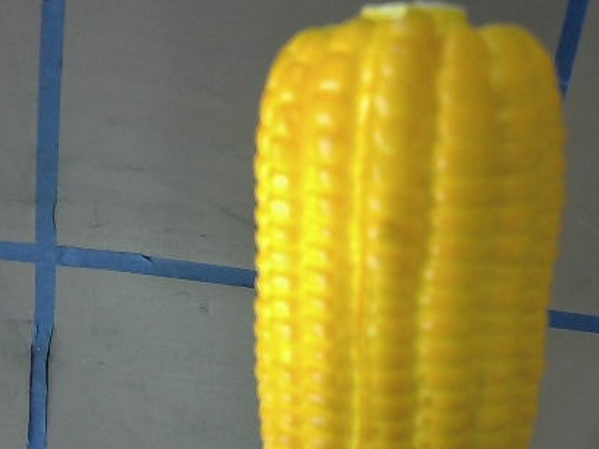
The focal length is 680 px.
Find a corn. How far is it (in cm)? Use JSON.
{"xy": [407, 164], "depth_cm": 9.4}
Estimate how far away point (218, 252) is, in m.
0.346
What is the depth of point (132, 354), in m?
0.361
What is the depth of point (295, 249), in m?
0.104
